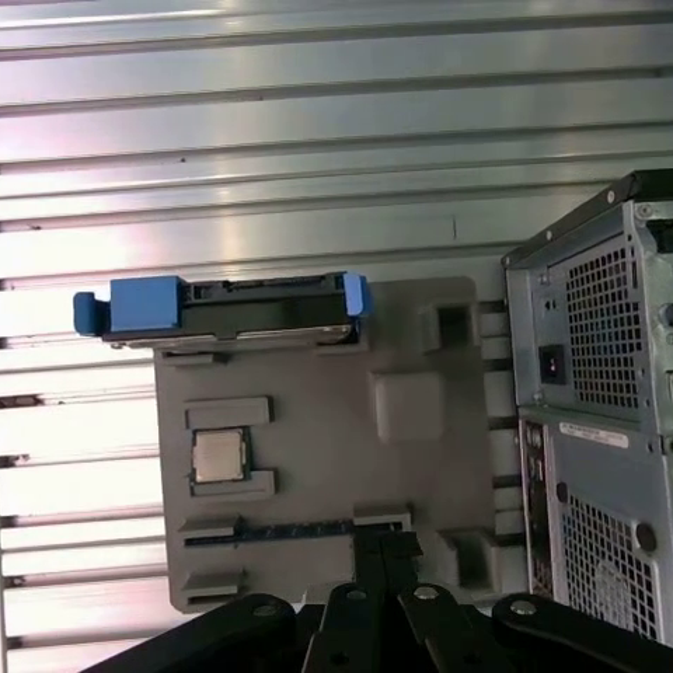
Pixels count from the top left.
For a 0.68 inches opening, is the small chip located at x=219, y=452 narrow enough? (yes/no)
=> No
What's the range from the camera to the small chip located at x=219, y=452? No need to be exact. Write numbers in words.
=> Fourteen inches
